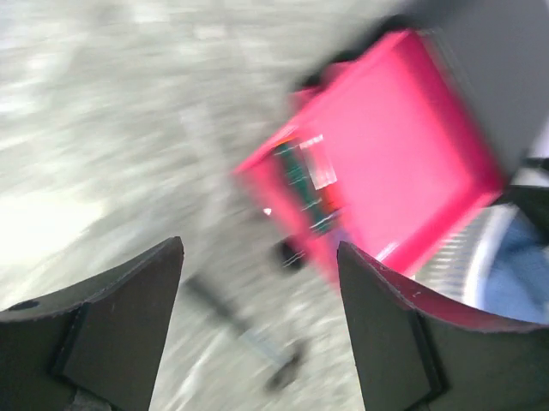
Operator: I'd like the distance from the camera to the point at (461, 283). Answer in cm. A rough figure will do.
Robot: around 42 cm
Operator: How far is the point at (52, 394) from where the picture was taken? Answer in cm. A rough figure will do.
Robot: around 7 cm
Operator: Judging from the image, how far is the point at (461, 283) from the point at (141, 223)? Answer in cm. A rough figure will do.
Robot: around 38 cm
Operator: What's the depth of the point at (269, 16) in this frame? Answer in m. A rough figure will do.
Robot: around 0.39 m
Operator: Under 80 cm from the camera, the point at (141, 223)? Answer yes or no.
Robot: yes
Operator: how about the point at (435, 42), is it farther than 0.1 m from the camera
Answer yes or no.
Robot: yes
